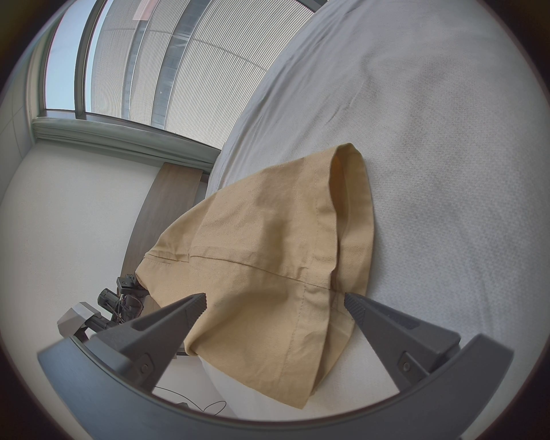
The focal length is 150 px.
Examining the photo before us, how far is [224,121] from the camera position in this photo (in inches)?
42.06

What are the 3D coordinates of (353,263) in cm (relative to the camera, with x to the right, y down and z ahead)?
(5.1, 2.8, 8.7)

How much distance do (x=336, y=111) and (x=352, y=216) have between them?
0.412 feet

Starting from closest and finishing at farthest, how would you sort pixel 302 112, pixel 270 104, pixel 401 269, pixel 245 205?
pixel 401 269, pixel 245 205, pixel 302 112, pixel 270 104

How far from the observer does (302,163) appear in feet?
0.421

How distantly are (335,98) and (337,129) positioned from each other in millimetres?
54

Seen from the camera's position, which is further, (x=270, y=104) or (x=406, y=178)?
(x=270, y=104)

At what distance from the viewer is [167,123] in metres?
0.951

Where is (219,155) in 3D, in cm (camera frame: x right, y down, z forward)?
(-47.8, -55.6, 118.2)

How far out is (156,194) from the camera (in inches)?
39.10

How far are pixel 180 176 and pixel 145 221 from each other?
52.6 centimetres

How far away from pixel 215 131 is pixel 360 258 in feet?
4.677

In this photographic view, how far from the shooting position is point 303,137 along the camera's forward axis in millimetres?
180

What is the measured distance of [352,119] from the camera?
0.117 metres

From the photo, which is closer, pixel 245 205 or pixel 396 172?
pixel 396 172

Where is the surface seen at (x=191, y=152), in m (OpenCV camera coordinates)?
(-0.720, -0.591, 1.123)

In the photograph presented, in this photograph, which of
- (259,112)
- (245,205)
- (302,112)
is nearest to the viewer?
(245,205)

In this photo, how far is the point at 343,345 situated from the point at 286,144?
24.7 cm

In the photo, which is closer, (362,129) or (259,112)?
(362,129)

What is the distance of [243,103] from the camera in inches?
38.28

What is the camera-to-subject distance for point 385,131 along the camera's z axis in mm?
87

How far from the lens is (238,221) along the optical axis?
140mm

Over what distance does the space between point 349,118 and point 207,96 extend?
127.0 centimetres
